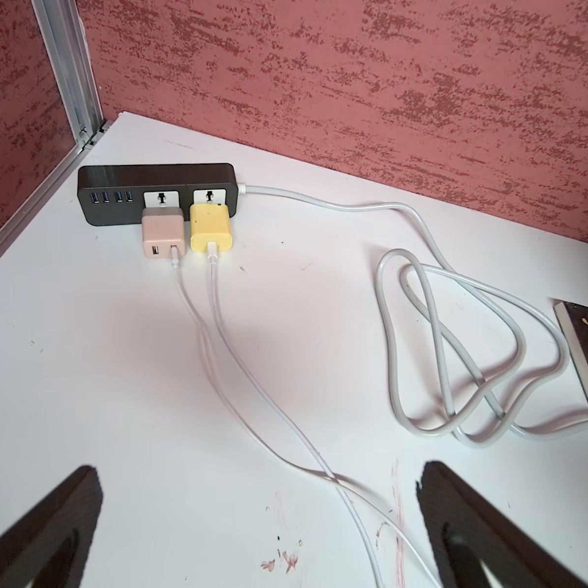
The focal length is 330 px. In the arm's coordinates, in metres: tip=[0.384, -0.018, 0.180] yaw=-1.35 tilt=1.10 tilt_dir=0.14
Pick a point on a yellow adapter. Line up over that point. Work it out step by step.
Yellow adapter: pixel (209, 215)
Spot straight below the gripper: (221, 517)
Gap right in the image: about -0.031 m
Gap up in the image: about 0.251 m
Image right, in the arm's axes = (cos(yaw), sin(yaw)) = (cos(-1.35), sin(-1.35)) = (0.219, -0.976)
Image up, in the arm's axes = (-sin(yaw), cos(yaw)) = (0.976, 0.219)
Move = gap right * image right + gap up * image up = -0.031 * (0.219, -0.976) + 0.251 * (0.976, 0.219) = (0.238, 0.085) m
Target = tip + move = (0.384, -0.018) + (0.238, 0.085) = (0.622, 0.067) m
Length of the move = sqrt(0.238^2 + 0.085^2) = 0.253 m
Lined up before the move (within 0.02 m)? 0.253 >= 0.02, so no
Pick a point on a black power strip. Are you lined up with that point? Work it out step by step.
Black power strip: pixel (118, 190)
Spot straight below the gripper: (221, 517)
Gap right in the image: about -0.121 m
Gap up in the image: about 0.251 m
Image right, in the arm's axes = (cos(yaw), sin(yaw)) = (cos(-1.35), sin(-1.35)) = (0.219, -0.976)
Image up, in the arm's axes = (-sin(yaw), cos(yaw)) = (0.976, 0.219)
Move = gap right * image right + gap up * image up = -0.121 * (0.219, -0.976) + 0.251 * (0.976, 0.219) = (0.218, 0.173) m
Target = tip + move = (0.384, -0.018) + (0.218, 0.173) = (0.602, 0.155) m
Length of the move = sqrt(0.218^2 + 0.173^2) = 0.278 m
Lined up (within 0.02 m)? 0.278 >= 0.02, so no
